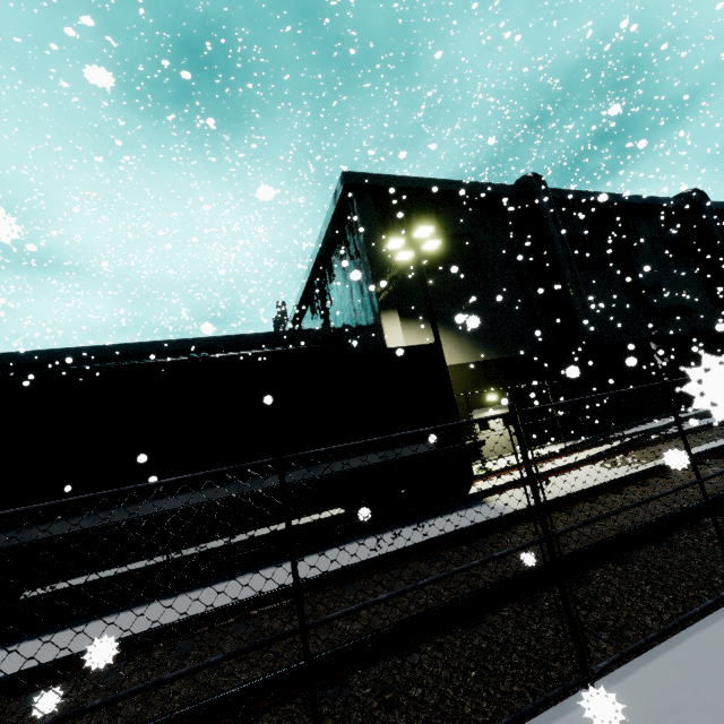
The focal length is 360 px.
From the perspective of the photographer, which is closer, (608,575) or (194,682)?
(194,682)

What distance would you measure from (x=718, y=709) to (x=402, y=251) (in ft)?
50.3

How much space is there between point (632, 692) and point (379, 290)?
16719mm

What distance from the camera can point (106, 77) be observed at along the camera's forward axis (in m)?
2.23

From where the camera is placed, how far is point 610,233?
86.0 feet

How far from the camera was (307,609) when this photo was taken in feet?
15.7

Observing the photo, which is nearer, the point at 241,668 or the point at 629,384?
the point at 241,668

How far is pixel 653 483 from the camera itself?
7.39m

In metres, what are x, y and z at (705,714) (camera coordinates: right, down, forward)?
(2.21, 2.26, 2.33)

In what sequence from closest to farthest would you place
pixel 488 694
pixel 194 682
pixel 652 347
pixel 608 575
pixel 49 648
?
1. pixel 488 694
2. pixel 194 682
3. pixel 608 575
4. pixel 49 648
5. pixel 652 347

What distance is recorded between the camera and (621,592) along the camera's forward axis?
3.77m

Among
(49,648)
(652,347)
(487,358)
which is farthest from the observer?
(652,347)

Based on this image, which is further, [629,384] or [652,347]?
[652,347]

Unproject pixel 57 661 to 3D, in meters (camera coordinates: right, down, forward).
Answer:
(-3.55, 3.49, 4.22)

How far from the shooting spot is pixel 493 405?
62.8ft

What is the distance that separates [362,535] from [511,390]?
1472cm

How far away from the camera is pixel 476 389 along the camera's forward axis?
19078 millimetres

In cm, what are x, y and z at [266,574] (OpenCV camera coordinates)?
(-172, 381, 651)

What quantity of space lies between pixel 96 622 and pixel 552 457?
13.2 meters

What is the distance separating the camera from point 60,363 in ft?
71.2

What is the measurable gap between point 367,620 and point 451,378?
15.4 metres

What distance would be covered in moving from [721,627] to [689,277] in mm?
34581

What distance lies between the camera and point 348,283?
23.0 metres
